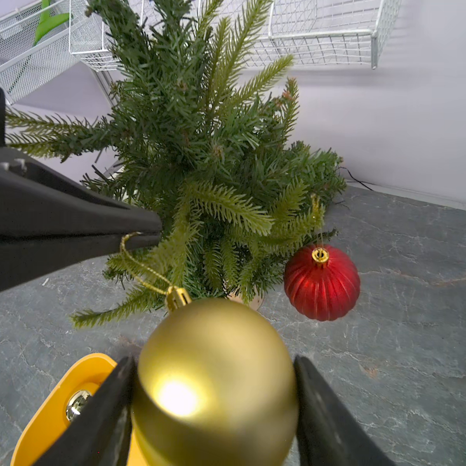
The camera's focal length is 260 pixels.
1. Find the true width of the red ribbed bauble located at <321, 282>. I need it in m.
0.053
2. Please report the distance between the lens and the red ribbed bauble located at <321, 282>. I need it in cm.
18.8
